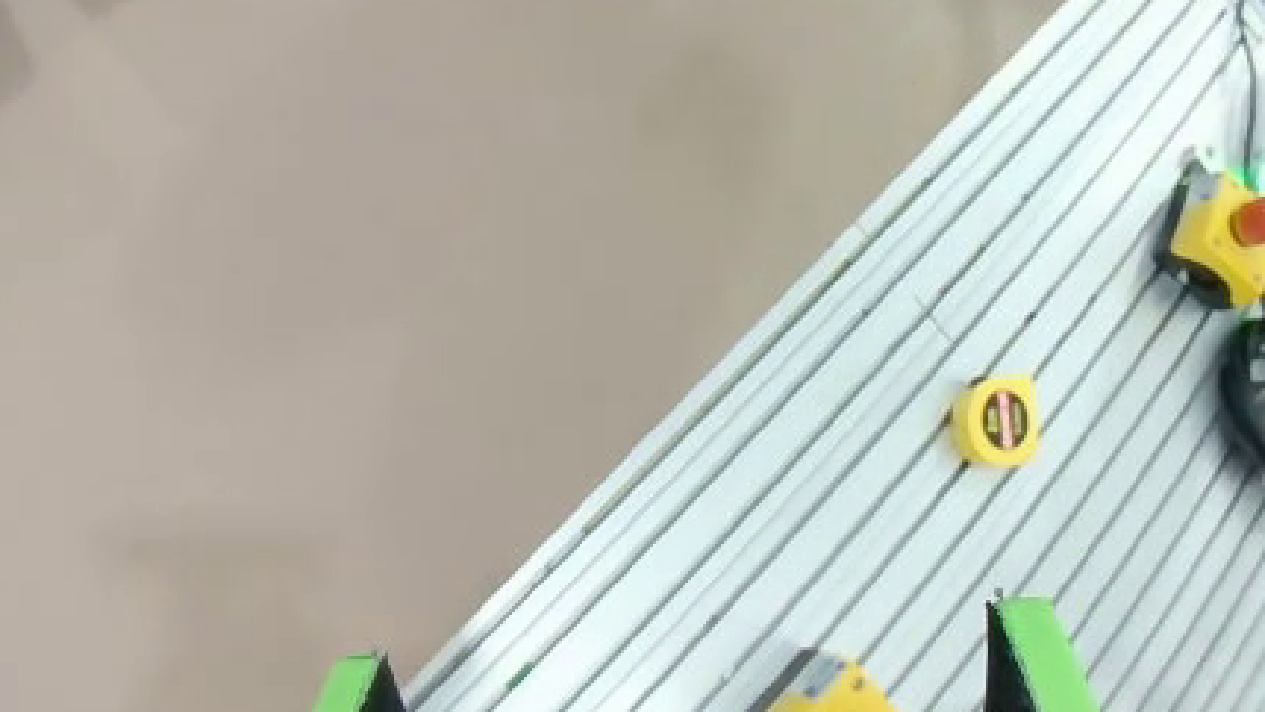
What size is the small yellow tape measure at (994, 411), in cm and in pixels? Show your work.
True size ≈ 5.7 cm
Endpoints: (994, 378), (994, 466)
Size in the image = 466 − 378 = 88 px
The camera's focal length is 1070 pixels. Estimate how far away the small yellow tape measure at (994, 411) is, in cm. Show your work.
Depth = focal length × true size / size in the image = 1070 × 5.7 / 88 = 69.3 cm
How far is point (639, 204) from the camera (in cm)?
47.3
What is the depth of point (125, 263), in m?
0.387
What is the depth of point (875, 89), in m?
0.529
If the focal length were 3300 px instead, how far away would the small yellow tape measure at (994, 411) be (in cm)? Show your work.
Depth = focal length × true size / size in the image = 3300 × 5.7 / 88 = 213.8 cm
